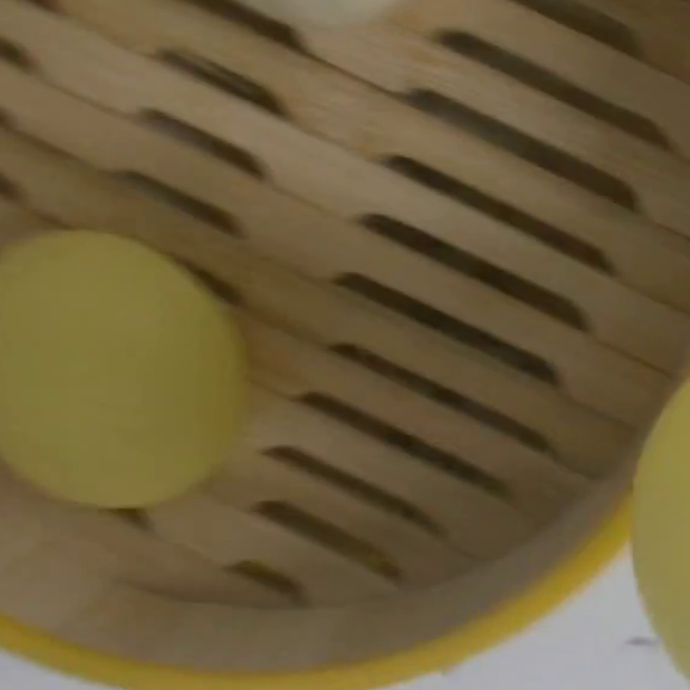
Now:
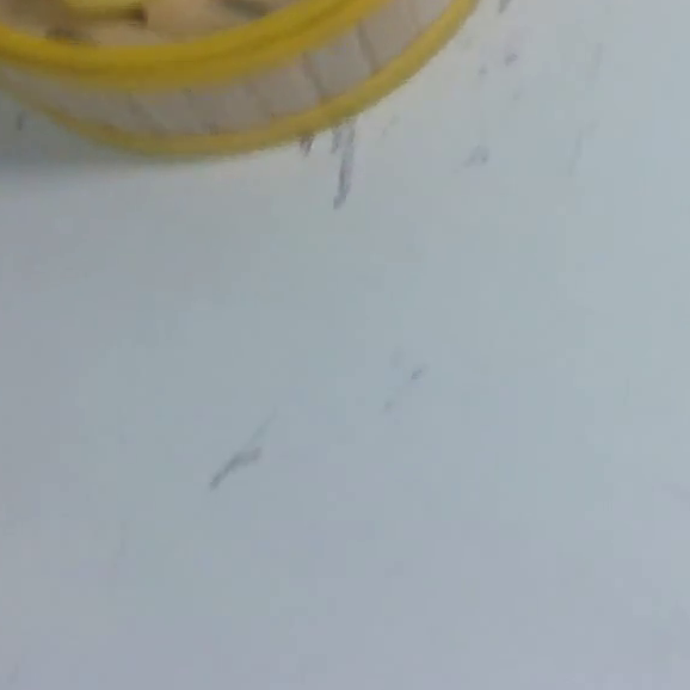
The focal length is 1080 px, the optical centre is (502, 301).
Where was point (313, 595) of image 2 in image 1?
out of view
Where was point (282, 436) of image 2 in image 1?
out of view
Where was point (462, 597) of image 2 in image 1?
out of view
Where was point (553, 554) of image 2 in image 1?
out of view
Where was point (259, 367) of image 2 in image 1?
out of view
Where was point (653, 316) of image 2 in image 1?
out of view
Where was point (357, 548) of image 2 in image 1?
out of view
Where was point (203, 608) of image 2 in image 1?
out of view
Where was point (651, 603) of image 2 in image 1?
out of view
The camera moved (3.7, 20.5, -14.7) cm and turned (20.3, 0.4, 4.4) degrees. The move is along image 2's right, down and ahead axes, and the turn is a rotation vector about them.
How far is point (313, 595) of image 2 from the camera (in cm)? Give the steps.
Match in image 1: out of view, so can't triangulate
Estimated depth ~ 33.2 cm
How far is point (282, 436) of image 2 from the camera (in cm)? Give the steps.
Match in image 1: out of view, so can't triangulate
Estimated depth ~ 34.5 cm
